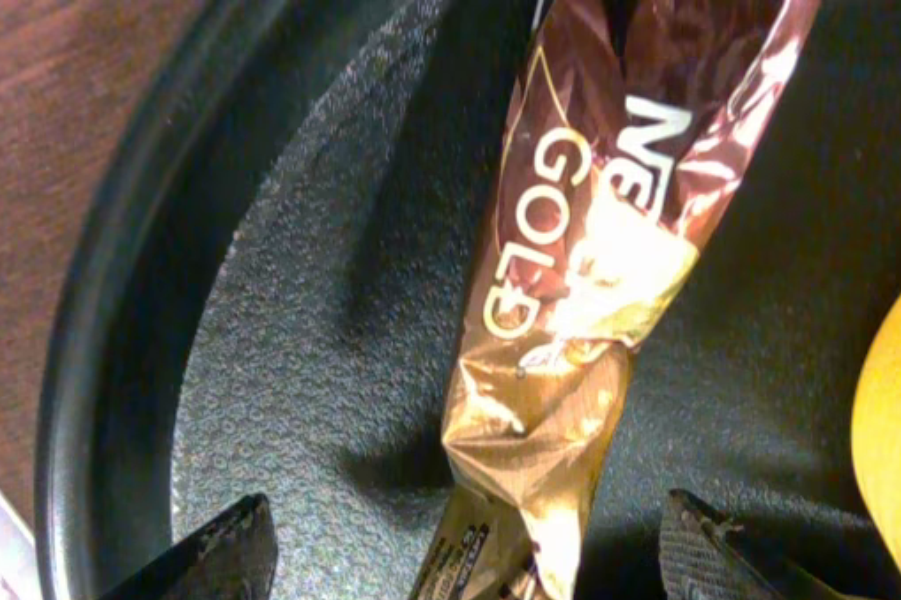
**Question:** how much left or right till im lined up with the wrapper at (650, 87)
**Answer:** Right by 2.5 cm.

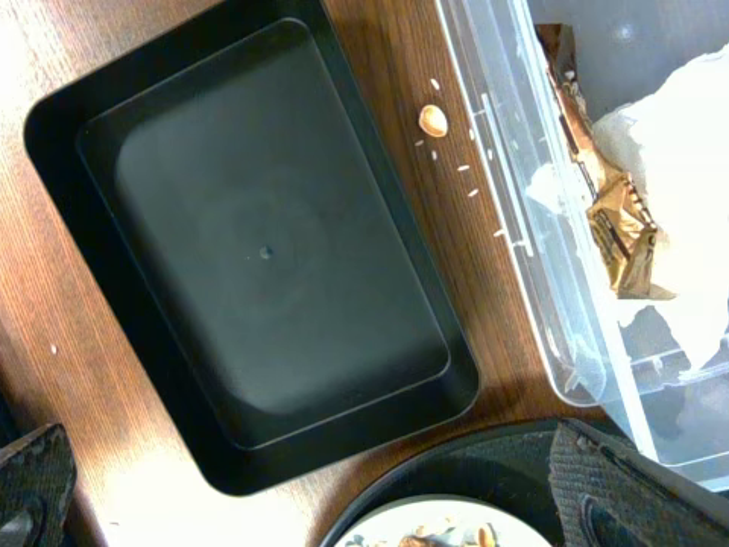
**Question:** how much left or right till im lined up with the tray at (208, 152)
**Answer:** Left by 6.8 cm.

